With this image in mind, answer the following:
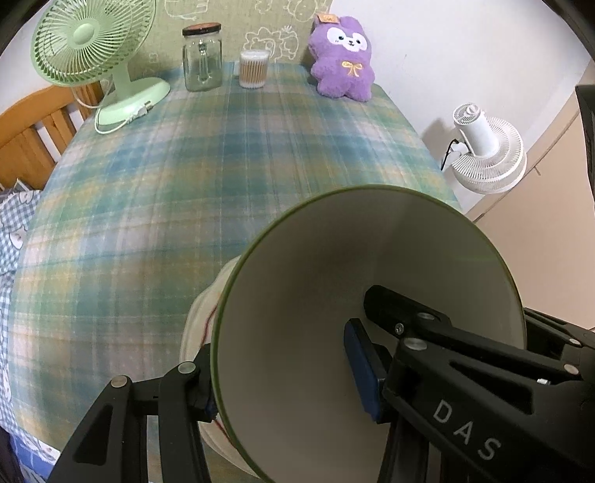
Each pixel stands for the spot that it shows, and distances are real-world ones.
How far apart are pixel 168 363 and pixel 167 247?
115mm

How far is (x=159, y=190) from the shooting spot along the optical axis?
25.2 cm

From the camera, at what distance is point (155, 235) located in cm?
22.4

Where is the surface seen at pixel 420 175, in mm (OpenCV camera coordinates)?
(200, -111, 346)

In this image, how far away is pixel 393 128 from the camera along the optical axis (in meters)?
0.406

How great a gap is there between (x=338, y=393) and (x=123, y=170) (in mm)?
356

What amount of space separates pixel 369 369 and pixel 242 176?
257mm

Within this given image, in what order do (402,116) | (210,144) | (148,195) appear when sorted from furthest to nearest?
(402,116)
(210,144)
(148,195)

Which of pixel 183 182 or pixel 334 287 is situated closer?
pixel 334 287

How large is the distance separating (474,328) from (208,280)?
21.1 centimetres

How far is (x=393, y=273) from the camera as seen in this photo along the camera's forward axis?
0.117 m

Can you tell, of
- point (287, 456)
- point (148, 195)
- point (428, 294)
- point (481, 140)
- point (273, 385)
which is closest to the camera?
point (287, 456)

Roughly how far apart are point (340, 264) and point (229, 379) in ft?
0.235

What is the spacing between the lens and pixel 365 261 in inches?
4.58

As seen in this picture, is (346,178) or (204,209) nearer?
(204,209)

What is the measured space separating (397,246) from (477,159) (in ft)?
2.301

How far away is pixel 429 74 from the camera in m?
0.490

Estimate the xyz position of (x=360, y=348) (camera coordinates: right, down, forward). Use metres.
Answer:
(0.026, 0.043, 0.089)

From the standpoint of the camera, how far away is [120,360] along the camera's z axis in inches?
6.20

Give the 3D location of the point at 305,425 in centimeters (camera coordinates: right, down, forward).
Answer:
(0.4, 7.9, 8.1)

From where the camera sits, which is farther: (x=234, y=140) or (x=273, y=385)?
(x=234, y=140)

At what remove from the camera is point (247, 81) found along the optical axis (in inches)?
15.18

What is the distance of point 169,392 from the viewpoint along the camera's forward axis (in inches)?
2.23
